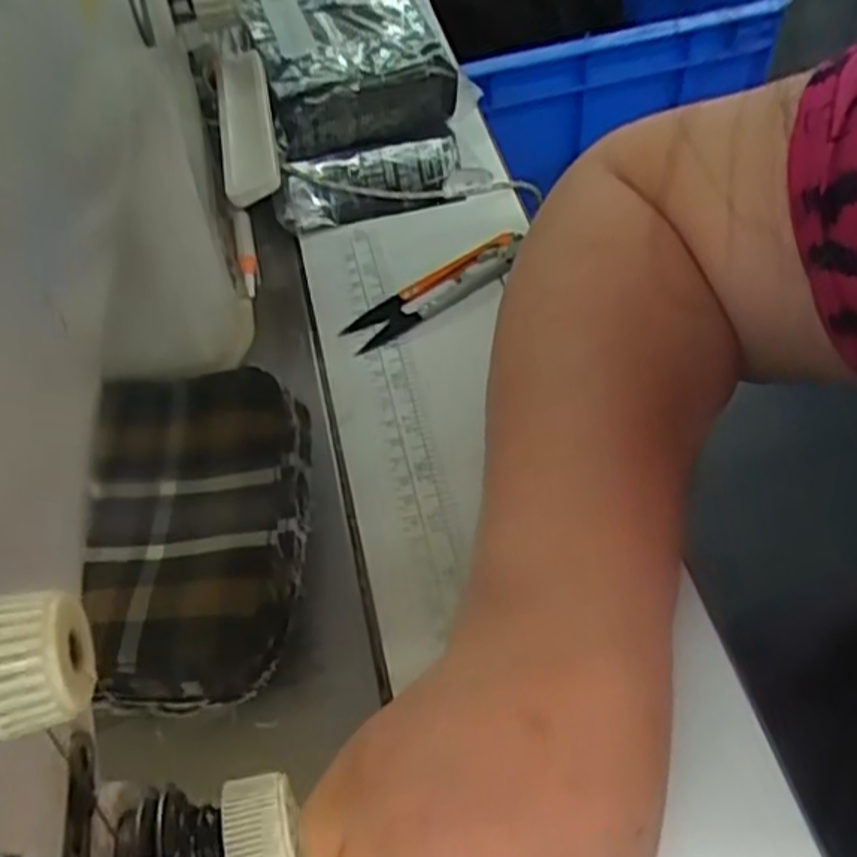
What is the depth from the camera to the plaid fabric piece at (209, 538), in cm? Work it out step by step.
Edge pixels: (212, 374), (181, 713)
Physical size across the view: about 12.3 cm
Size in pixels = sqrt((212 - 181)^2 + (713 - 374)^2) = 340 px
Focal length: about 870 px
Depth = focal length * physical size / size in pixels = 870 * 12.3 / 340 = 31.5 cm
